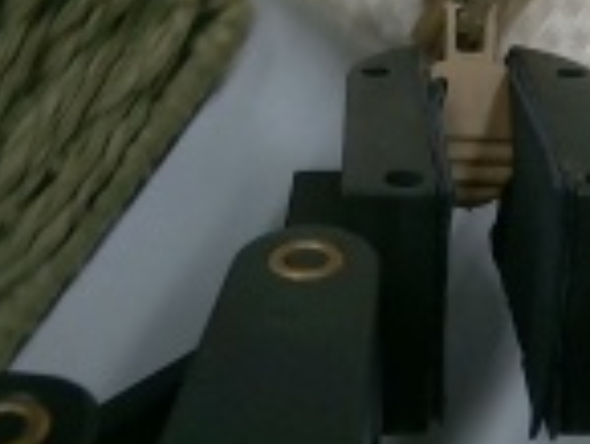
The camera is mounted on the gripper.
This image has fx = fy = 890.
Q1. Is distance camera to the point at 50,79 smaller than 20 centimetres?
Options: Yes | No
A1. Yes

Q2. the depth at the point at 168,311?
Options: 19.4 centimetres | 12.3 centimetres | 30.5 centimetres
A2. 12.3 centimetres

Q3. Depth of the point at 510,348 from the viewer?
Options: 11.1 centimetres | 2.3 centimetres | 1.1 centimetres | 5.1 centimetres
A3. 11.1 centimetres

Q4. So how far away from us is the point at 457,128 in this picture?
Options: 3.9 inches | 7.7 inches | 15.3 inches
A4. 3.9 inches

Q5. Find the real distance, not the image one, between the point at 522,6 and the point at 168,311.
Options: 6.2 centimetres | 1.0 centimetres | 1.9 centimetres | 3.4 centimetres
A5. 6.2 centimetres

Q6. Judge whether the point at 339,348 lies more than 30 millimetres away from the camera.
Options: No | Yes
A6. Yes

